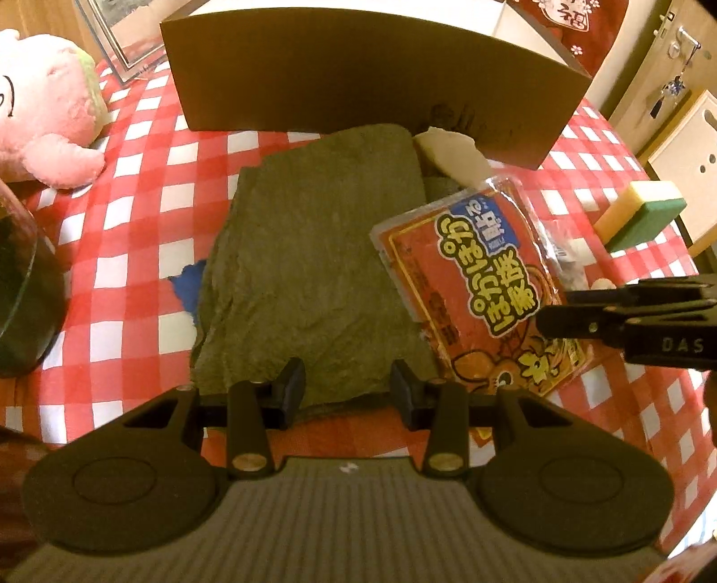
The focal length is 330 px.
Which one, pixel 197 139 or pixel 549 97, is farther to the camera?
pixel 197 139

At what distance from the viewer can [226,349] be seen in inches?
6.31

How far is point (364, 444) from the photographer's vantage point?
170mm

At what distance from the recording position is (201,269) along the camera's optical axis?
8.25 inches

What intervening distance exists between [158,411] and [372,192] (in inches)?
6.55

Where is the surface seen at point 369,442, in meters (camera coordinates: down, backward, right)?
(0.087, -0.171, 0.012)

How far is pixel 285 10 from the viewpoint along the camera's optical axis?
168 millimetres

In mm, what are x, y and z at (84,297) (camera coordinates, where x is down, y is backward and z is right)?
(9, -192, -197)

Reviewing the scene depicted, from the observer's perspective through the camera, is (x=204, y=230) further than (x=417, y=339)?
Yes

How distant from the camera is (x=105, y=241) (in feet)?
0.701

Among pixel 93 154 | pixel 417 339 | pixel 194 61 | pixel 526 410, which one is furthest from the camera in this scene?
pixel 93 154

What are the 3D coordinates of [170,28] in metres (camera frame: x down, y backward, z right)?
(-0.195, -0.170, -0.136)

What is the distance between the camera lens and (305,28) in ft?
0.598

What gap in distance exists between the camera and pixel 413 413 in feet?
0.316

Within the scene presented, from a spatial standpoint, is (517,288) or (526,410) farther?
(517,288)

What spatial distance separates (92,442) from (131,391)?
142mm

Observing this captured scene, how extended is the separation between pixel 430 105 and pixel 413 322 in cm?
17.7

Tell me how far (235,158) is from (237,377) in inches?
7.44

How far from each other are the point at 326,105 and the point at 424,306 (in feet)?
0.598

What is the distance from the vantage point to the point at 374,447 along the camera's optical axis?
0.558 feet

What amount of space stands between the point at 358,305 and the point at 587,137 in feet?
1.348

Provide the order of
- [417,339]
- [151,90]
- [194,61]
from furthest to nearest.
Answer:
[151,90]
[194,61]
[417,339]

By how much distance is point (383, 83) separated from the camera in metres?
0.223
